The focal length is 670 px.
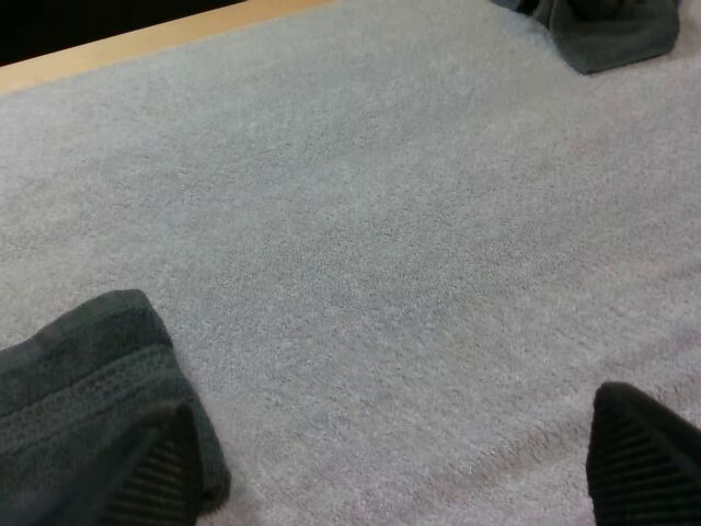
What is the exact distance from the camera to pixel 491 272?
16.02 inches

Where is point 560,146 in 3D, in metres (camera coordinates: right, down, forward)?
(0.141, -0.094, 0.487)

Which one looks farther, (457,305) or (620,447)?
(457,305)

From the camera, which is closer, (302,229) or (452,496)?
(452,496)

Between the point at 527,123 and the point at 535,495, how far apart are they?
0.978ft

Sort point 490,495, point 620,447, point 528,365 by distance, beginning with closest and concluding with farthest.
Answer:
point 620,447, point 490,495, point 528,365

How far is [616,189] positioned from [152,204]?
1.046ft

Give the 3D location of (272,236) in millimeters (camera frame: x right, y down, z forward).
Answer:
(-62, -26, 441)

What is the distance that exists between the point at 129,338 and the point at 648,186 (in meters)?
0.34

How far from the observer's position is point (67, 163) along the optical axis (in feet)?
1.68

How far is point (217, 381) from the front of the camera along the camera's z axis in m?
0.36

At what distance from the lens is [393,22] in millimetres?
630

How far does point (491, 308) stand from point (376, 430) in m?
0.10

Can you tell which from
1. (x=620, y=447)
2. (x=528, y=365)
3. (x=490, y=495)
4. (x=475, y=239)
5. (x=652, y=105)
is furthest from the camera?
(x=652, y=105)

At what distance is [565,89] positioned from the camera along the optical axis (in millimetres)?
537

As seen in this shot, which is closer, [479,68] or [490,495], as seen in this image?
[490,495]

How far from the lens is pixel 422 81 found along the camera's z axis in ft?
1.83

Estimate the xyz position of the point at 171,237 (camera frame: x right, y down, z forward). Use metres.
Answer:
(-0.130, -0.025, 0.447)

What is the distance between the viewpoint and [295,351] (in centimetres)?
37.5

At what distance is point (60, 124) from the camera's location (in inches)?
21.63

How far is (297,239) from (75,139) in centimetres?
22.5

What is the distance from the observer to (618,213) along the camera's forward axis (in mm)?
435

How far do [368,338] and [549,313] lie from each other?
104 mm
